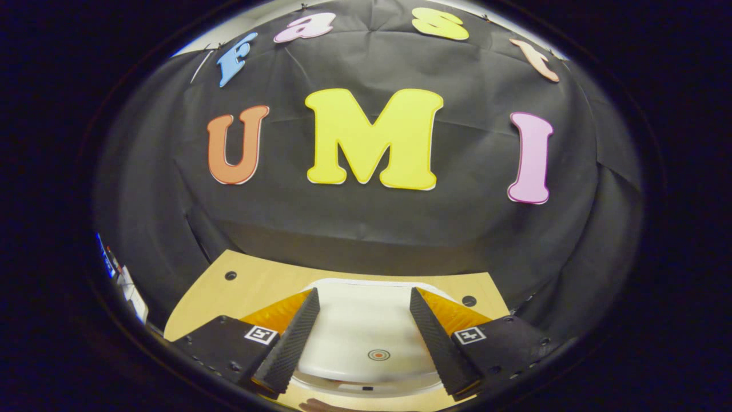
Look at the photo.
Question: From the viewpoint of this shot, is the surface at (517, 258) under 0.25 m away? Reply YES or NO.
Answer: NO

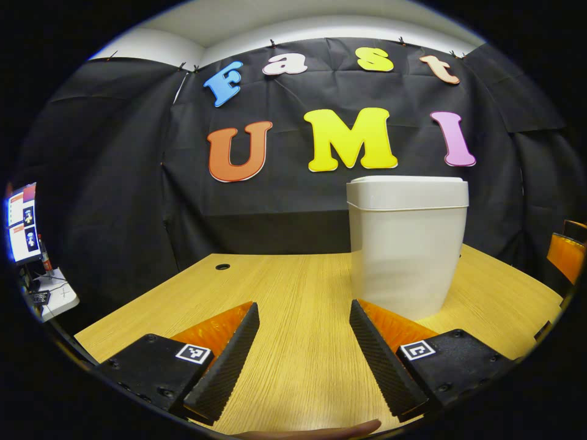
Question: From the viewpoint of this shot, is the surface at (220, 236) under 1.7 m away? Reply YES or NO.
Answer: YES

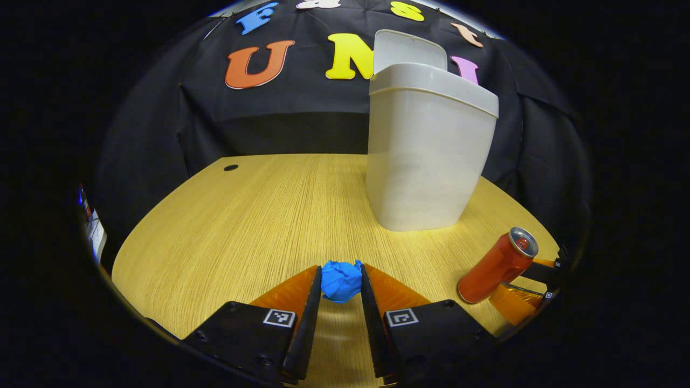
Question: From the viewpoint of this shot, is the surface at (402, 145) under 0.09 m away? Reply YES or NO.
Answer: NO

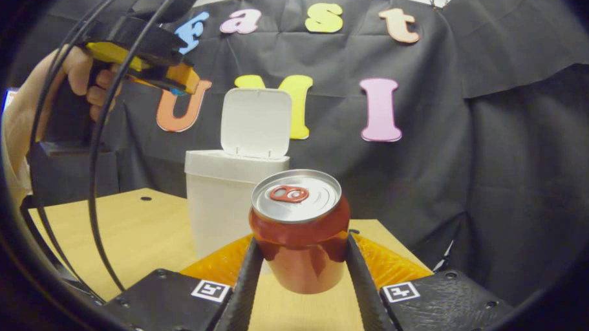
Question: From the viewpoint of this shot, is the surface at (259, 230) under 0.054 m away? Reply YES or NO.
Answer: NO

